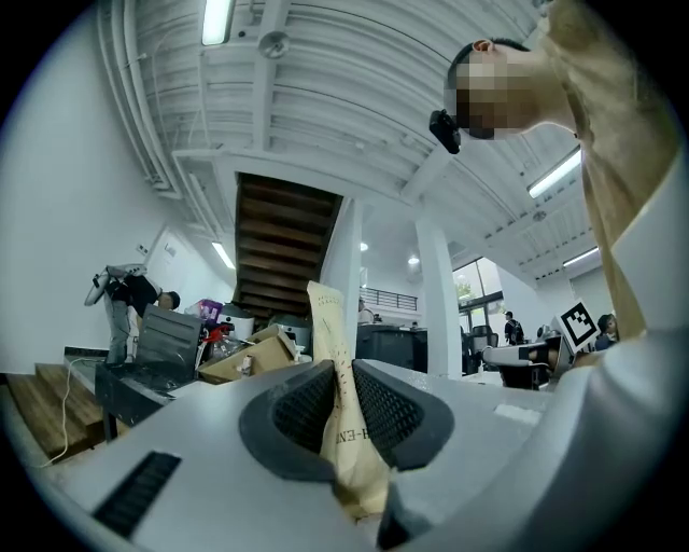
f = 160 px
The z-distance from the camera to the spot at (286, 272) is 2.47 metres.
In camera coordinates, the spot at (477, 207) has a depth of 1.92 metres.
As the crow flies, the spot at (205, 268) to the spot at (205, 226) is 1.29 metres.
The estimated depth of the spot at (323, 219) from the camera is 2.15 metres.
